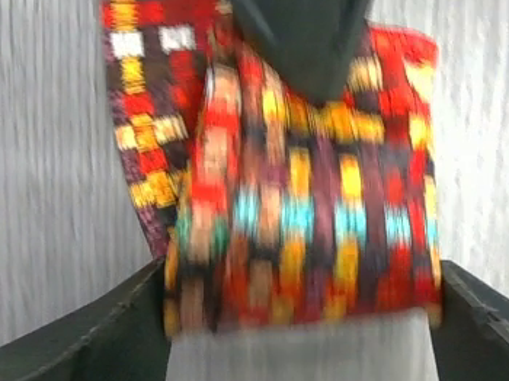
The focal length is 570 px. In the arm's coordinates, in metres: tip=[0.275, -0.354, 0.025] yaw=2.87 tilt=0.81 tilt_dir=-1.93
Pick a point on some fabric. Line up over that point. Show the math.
Fabric: at (306, 224)
Where the gripper would land: (308, 269)
Error right in the picture ≈ -0.002 m
Error up in the picture ≈ 0.014 m
Picture right, in the arm's axes = (cos(yaw), sin(yaw)) = (cos(2.87), sin(2.87)) = (-0.963, 0.268)
Picture up, in the arm's axes = (-sin(yaw), cos(yaw)) = (-0.268, -0.963)
Move = error right × picture right + error up × picture up = -0.002 × (-0.963, 0.268) + 0.014 × (-0.268, -0.963) = (-0.002, -0.014) m
Goal = tip + move = (0.275, -0.354) + (-0.002, -0.014) = (0.273, -0.368) m
Distance to move = √((-0.002)² + (-0.014)²) = 0.014 m
Already lined up (within 0.02 m)? 0.014 < 0.02, so yes
